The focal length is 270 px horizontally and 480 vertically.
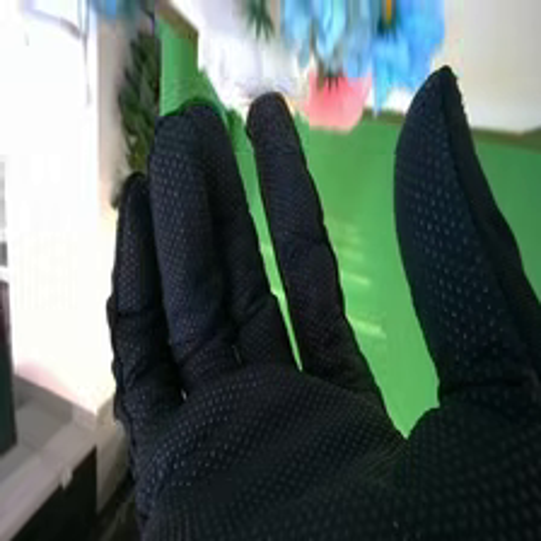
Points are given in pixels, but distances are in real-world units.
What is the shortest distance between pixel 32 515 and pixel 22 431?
21.06 inches

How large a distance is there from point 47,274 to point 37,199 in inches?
14.57

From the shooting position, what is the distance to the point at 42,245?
93.13 inches

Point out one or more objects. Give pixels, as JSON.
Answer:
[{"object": "pink flower", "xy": [334, 102]}]

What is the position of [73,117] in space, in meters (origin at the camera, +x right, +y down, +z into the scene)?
(-1.636, -0.699, 2.218)

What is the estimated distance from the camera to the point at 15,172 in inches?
91.43

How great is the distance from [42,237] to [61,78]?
793mm

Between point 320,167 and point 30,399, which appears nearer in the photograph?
point 320,167

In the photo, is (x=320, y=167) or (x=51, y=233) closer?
(x=320, y=167)

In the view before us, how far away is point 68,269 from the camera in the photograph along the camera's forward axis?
2363mm

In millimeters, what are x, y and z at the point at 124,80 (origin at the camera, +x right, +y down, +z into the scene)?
(-1304, -926, 2375)

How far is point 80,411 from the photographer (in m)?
2.57

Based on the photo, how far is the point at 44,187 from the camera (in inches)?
90.77

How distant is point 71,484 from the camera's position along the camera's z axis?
243.6 cm

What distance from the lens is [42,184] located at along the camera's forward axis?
2.31 metres

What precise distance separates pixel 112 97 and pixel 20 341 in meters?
1.55

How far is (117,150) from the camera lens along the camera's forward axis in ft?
7.84
